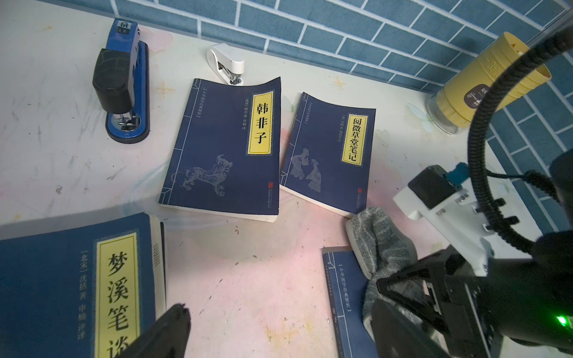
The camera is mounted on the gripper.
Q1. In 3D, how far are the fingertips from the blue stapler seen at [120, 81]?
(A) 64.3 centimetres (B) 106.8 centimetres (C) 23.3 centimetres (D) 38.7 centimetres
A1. C

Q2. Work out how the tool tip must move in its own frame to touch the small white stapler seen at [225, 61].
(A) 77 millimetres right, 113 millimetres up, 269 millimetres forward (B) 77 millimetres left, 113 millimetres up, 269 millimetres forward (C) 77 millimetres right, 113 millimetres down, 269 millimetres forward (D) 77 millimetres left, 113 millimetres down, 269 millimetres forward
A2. B

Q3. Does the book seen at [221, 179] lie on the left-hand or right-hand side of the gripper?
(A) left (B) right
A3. A

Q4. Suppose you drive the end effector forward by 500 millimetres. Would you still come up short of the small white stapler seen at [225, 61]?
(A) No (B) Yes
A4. A

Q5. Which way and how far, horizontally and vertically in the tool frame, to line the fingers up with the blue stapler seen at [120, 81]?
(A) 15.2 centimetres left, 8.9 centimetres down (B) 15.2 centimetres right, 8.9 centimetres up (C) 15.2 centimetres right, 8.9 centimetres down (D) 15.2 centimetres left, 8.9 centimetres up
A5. D

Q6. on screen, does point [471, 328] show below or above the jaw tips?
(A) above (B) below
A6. B

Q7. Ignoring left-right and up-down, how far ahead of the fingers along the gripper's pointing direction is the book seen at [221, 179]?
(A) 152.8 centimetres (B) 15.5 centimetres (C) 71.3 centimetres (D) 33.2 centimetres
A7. B

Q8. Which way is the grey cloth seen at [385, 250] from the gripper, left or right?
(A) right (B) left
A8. A

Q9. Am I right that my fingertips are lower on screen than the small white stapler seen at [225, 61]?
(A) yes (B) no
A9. A

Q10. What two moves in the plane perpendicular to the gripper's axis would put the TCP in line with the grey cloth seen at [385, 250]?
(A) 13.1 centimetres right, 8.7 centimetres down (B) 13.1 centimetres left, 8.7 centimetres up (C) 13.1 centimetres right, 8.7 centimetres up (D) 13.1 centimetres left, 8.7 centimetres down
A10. A

